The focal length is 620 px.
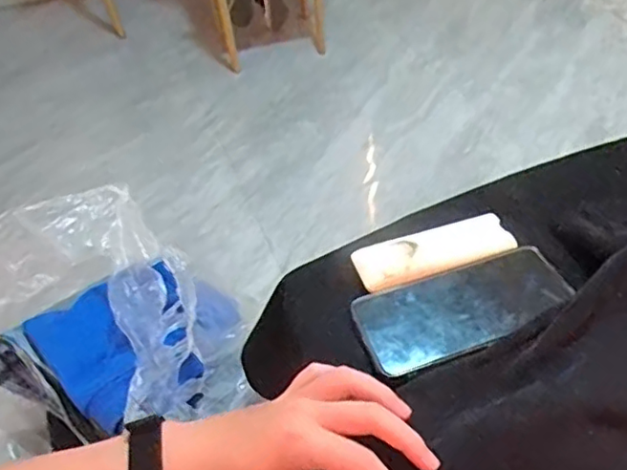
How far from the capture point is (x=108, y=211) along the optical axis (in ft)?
2.880

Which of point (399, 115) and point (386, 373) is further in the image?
point (399, 115)

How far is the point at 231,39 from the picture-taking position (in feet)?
8.065

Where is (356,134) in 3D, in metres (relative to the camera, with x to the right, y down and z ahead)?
(0.132, -0.306, 1.895)

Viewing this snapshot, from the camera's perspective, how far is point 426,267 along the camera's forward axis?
50.6 cm

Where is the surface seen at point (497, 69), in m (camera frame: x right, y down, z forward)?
(0.640, -0.577, 2.172)

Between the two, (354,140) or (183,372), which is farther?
(354,140)

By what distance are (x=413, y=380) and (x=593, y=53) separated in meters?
1.971

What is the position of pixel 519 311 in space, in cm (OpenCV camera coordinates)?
(15.5, 5.8, 46.9)

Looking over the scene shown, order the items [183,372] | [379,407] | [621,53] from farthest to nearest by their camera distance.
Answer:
[621,53]
[183,372]
[379,407]

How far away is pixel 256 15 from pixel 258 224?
1.248m

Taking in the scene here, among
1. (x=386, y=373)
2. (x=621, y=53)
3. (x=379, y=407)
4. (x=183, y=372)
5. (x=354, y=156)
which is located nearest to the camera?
(x=379, y=407)

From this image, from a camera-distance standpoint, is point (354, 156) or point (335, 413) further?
point (354, 156)

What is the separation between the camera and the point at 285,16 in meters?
2.697

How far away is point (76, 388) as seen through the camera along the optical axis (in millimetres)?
748

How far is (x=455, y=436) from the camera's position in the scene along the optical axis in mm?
400

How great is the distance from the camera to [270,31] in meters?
2.609

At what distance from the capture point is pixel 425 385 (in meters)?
0.438

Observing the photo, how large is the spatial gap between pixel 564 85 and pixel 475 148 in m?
0.391

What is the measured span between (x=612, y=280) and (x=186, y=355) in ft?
1.463

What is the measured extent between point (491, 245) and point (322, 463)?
24.8 cm

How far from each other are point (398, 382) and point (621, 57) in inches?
78.06

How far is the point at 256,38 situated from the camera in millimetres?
2560
